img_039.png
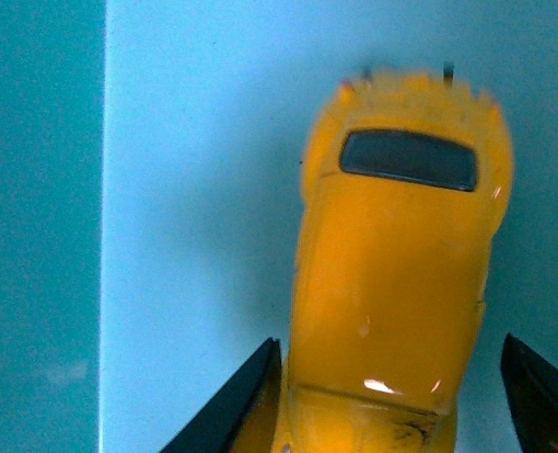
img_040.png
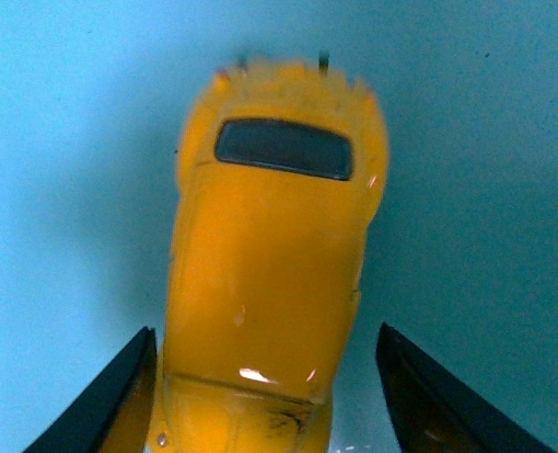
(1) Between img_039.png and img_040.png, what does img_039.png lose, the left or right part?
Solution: Right
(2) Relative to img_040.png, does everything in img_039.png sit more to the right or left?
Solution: Right
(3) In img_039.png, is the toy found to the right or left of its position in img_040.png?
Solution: Right
